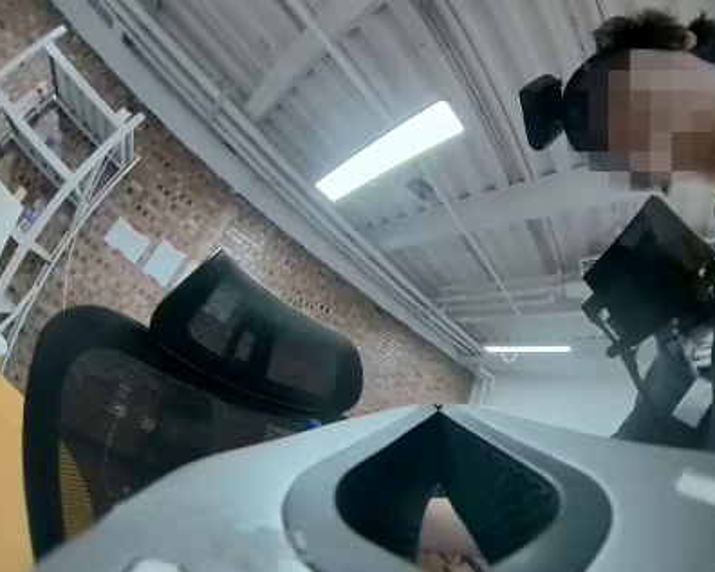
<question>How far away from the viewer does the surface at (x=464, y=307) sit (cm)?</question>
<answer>326cm.</answer>
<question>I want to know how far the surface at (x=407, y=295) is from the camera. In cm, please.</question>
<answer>Approximately 317cm.</answer>
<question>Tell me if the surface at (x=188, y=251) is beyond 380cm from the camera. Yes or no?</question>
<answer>No.</answer>
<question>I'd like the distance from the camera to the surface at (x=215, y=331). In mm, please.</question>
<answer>Its depth is about 346mm.</answer>
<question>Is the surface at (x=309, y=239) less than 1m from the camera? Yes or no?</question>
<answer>No.</answer>
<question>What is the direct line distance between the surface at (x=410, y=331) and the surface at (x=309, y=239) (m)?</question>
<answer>Roughly 1.84m.</answer>
